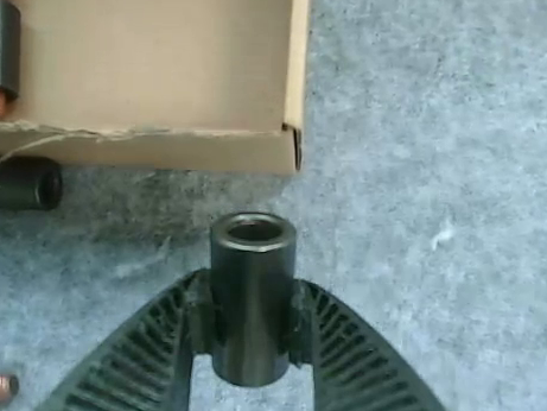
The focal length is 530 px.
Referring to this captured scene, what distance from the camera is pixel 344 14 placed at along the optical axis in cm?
20.9

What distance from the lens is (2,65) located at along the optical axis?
195 millimetres

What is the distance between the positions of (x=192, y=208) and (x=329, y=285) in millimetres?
57

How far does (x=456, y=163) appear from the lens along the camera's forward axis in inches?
7.68

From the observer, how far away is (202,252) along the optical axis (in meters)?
0.194

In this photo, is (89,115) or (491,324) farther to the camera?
(89,115)

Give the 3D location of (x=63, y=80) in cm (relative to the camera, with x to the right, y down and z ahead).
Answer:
(-8.1, -4.9, 20.8)

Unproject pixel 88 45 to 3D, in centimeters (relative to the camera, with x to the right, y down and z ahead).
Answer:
(-7.3, -6.3, 21.1)

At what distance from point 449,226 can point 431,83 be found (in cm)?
5.5

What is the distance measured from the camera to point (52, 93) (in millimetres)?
208

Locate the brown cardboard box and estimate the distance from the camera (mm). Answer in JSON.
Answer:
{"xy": [127, 147], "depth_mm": 168}

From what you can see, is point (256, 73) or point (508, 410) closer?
point (508, 410)

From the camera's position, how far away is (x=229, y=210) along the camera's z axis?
0.645 feet

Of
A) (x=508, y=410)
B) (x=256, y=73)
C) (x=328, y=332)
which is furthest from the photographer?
(x=256, y=73)

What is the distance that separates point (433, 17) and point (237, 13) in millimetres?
77

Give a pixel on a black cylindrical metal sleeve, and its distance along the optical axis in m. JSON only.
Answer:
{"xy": [253, 261], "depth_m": 0.110}

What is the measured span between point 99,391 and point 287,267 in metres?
0.044

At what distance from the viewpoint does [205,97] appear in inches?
8.04

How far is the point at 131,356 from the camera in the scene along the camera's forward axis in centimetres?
9.6
